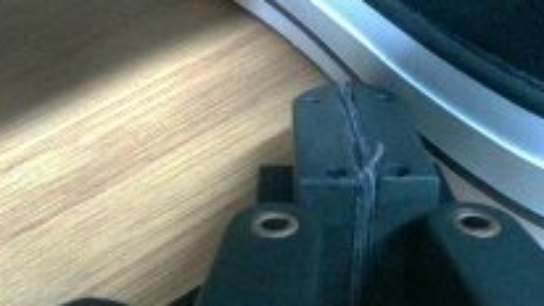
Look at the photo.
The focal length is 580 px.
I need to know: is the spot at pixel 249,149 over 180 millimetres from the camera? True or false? false
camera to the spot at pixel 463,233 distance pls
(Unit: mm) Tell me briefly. The spot at pixel 463,233 sits about 70 millimetres away.
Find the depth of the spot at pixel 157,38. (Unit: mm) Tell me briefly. Approximately 143 millimetres.
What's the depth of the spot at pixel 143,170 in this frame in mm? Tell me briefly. Around 120 millimetres.
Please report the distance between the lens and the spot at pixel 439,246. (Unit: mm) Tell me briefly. Somewhere near 69 millimetres.
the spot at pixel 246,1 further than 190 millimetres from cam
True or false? false
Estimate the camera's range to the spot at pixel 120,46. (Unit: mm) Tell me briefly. The depth is 142 millimetres.
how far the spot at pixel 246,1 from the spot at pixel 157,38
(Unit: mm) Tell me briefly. Straight line: 24 millimetres.
